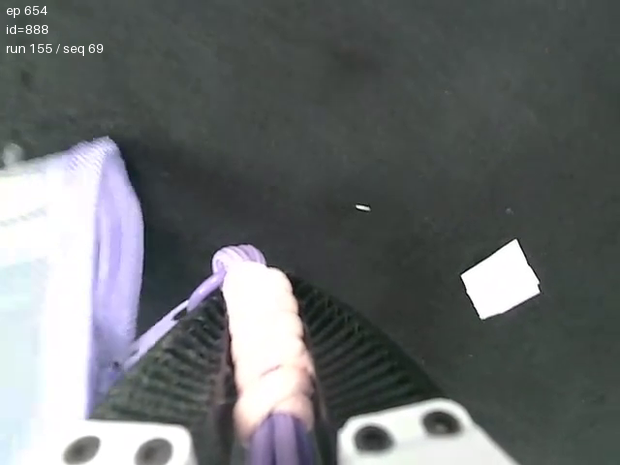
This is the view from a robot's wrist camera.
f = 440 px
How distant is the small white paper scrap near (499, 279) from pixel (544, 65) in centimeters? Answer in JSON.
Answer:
{"estimate_cm": 7.3}
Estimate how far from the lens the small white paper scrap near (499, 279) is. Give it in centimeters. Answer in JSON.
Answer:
{"estimate_cm": 16.0}
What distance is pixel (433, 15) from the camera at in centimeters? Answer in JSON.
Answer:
{"estimate_cm": 12.9}
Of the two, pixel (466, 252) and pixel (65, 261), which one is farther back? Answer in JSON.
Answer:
{"estimate": "pixel (466, 252)"}
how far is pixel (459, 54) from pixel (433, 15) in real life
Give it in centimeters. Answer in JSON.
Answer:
{"estimate_cm": 1.4}
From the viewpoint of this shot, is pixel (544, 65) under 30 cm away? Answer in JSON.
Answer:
{"estimate": true}
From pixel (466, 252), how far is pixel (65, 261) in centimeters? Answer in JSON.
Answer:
{"estimate_cm": 13.2}
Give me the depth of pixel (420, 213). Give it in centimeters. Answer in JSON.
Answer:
{"estimate_cm": 15.2}
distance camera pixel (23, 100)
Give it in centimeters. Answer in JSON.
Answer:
{"estimate_cm": 13.5}
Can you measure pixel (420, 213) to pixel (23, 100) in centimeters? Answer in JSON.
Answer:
{"estimate_cm": 13.2}
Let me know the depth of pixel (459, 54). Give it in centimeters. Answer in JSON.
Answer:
{"estimate_cm": 13.3}
